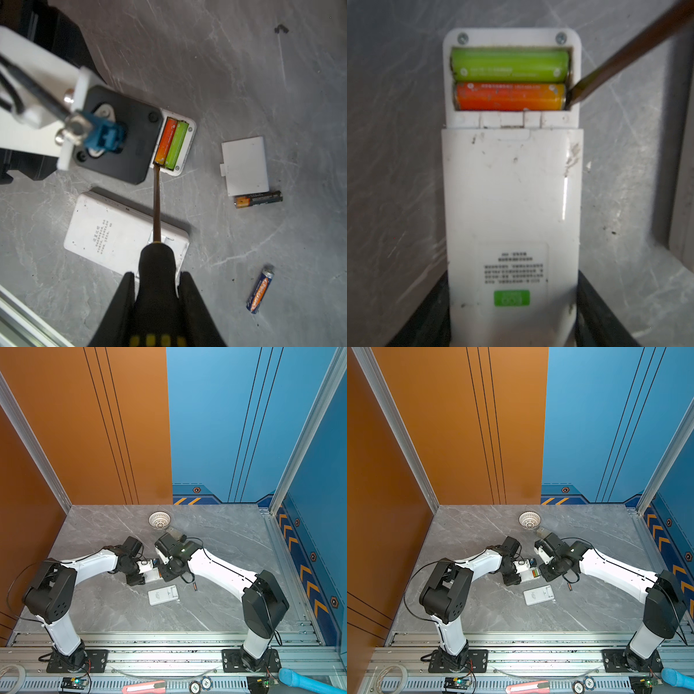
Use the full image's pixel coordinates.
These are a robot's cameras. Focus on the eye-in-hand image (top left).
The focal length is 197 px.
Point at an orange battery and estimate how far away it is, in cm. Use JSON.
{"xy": [165, 139], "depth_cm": 18.8}
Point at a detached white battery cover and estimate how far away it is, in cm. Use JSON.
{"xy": [245, 165], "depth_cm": 19.1}
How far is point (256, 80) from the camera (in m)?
0.190
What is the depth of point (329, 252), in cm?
19.2
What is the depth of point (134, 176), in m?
0.080
